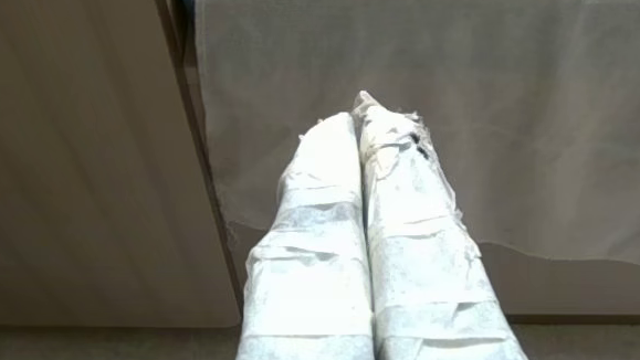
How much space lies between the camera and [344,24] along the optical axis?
0.35 metres

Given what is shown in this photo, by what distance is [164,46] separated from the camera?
357 mm

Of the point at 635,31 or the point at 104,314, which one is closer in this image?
the point at 635,31

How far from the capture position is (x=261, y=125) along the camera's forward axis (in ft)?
1.35

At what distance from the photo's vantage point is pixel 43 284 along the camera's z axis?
611 millimetres

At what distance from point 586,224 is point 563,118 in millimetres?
134

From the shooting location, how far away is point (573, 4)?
349 millimetres

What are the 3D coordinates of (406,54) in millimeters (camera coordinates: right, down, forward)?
(44, -65, 371)

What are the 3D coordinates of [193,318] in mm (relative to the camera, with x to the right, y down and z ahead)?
(-120, 131, 677)

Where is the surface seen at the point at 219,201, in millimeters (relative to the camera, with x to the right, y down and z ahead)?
(-70, 15, 496)

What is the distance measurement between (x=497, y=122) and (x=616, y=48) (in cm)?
7.7

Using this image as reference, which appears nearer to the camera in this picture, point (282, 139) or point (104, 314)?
point (282, 139)

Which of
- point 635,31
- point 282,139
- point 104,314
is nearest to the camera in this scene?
point 635,31

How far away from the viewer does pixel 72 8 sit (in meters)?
0.33

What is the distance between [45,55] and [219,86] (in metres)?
0.09

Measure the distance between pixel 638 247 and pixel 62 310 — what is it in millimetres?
501

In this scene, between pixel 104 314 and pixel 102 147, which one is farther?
pixel 104 314

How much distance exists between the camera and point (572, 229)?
1.707 ft

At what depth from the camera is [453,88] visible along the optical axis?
39.4cm

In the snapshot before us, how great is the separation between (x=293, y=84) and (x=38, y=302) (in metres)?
0.39

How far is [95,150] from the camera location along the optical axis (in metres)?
0.43

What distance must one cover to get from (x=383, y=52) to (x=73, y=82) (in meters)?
0.17

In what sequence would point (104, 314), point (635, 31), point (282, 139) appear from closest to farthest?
point (635, 31)
point (282, 139)
point (104, 314)
